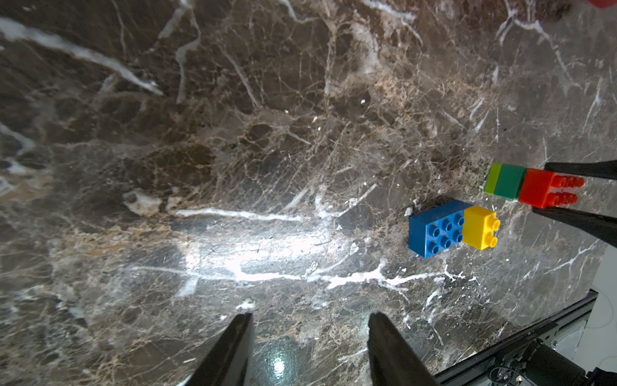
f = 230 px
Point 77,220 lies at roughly 0.117 meters from the camera.
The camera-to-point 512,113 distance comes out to 0.246 meters.
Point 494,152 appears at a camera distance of 0.249 meters.
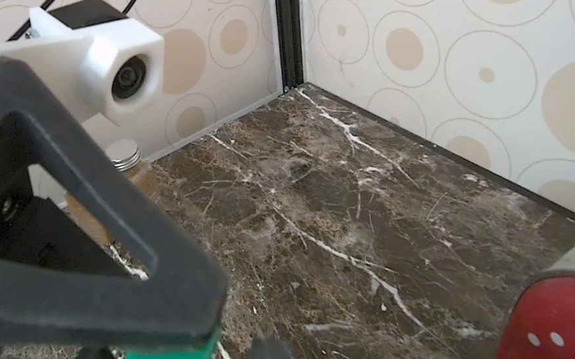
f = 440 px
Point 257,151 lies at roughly 0.652 meters from the camera.
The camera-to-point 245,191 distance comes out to 0.591 meters.
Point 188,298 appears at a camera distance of 0.087 meters.
